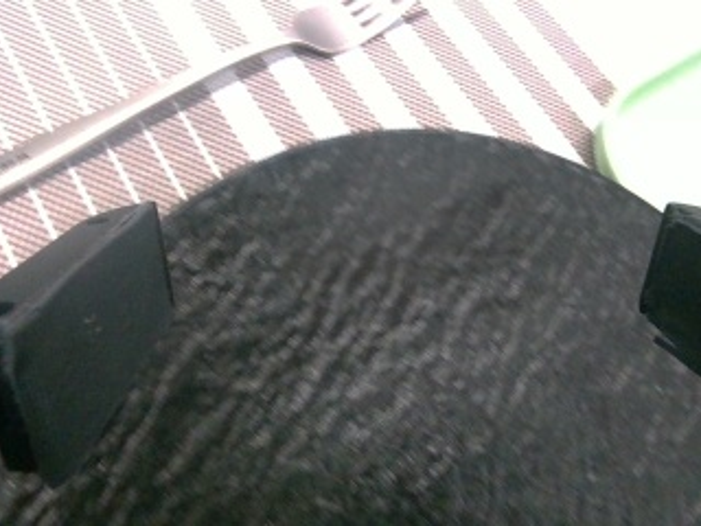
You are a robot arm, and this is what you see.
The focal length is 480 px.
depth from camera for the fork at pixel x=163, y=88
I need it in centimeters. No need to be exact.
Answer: about 16 cm
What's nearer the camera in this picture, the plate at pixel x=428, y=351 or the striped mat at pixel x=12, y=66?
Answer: the plate
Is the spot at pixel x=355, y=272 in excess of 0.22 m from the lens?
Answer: no
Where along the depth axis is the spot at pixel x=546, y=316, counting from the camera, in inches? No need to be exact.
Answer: about 5 in
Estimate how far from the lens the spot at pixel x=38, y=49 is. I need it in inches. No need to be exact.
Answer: about 7 in
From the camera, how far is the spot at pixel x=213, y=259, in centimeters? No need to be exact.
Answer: about 13 cm
